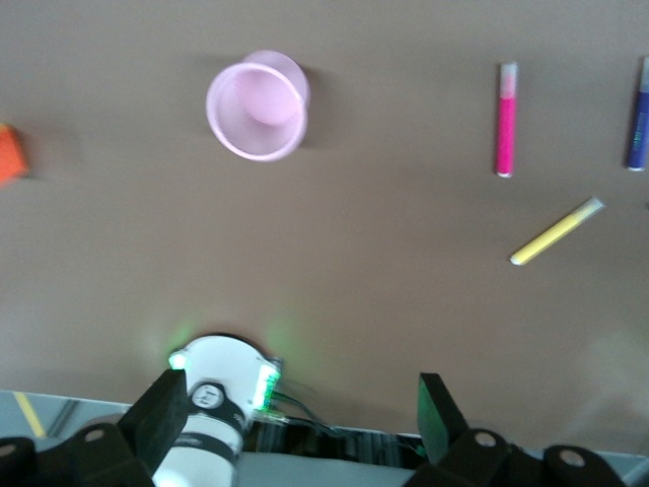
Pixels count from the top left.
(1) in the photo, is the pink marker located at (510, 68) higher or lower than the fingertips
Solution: Higher
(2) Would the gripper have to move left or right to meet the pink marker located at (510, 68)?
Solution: right
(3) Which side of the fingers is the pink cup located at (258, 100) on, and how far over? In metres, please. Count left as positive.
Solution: 0.069
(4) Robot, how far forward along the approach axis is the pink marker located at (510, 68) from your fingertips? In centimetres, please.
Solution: 27.9
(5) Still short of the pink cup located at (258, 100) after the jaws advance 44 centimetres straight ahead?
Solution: No
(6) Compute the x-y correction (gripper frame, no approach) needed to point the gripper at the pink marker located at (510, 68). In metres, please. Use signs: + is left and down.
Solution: [-0.208, -0.233]
